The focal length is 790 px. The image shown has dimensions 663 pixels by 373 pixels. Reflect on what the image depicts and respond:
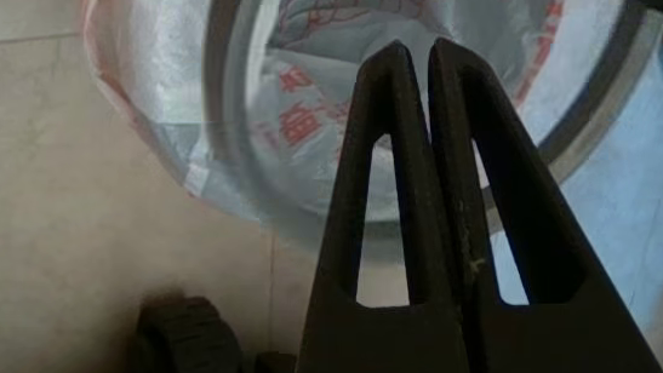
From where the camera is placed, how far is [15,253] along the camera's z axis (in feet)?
2.201

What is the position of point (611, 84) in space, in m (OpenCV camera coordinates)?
(0.140, -0.051, 0.385)

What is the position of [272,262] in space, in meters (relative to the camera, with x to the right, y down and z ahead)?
(-0.059, 0.075, 0.811)

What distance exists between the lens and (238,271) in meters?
0.791

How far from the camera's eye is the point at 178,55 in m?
0.331

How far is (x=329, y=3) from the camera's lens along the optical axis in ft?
1.676

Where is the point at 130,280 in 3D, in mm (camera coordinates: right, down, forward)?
(-182, 84, 735)

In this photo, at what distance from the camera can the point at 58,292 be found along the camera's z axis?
70.8 centimetres

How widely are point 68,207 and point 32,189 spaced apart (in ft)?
0.115

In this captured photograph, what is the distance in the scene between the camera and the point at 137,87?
1.097 feet

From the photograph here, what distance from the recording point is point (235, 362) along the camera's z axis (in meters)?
0.686

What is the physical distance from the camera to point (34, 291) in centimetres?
69.6

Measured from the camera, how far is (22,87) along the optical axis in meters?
0.604
